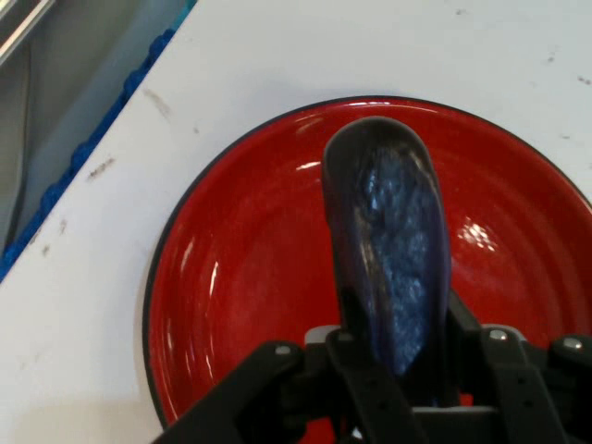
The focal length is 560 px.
Which is closer to the camera if you compare point (550, 207) and point (42, 102)? -> point (550, 207)
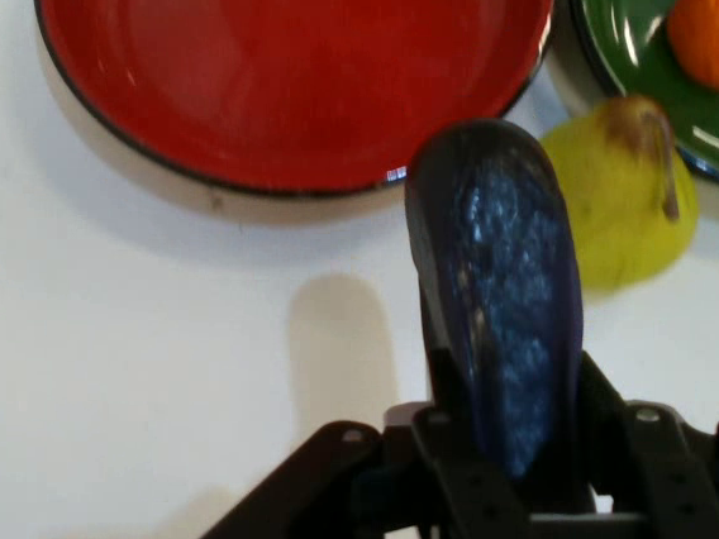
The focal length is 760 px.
Which is closer to the camera if you compare point (344, 267) and point (452, 294)? -> point (452, 294)
